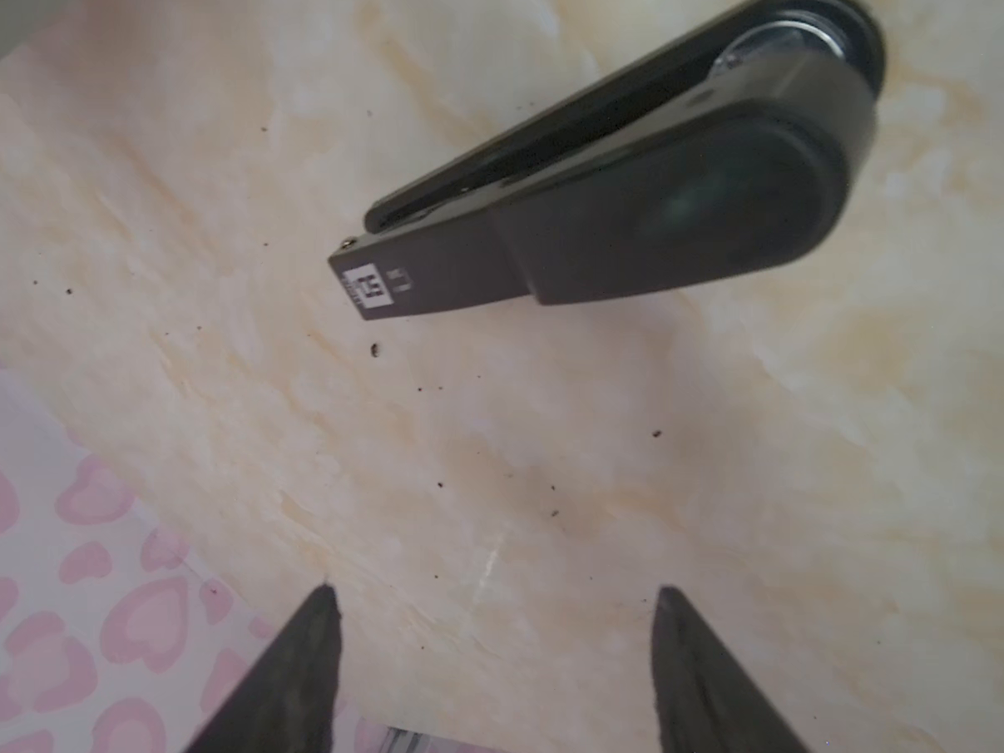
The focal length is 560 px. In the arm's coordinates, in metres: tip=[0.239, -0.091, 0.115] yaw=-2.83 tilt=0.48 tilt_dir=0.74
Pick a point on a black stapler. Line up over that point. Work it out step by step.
Black stapler: at (676, 180)
Spot straight below the gripper: (637, 267)
Gap right in the image ≈ 0.011 m
Gap up in the image ≈ 0.057 m
Image right, in the arm's axes = (cos(yaw), sin(yaw)) = (cos(-2.83), sin(-2.83)) = (-0.952, -0.307)
Image up, in the arm's axes = (-sin(yaw), cos(yaw)) = (0.307, -0.952)
Move = gap right × image right + gap up × image up = 0.011 × (-0.952, -0.307) + 0.057 × (0.307, -0.952) = (0.007, -0.058) m
Goal = tip + move = (0.239, -0.091) + (0.007, -0.058) = (0.246, -0.149) m
Distance to move = √(0.007² + (-0.058)²) = 0.058 m
Lined up before moving (within 0.02 m)? 0.058 ≥ 0.02, so no
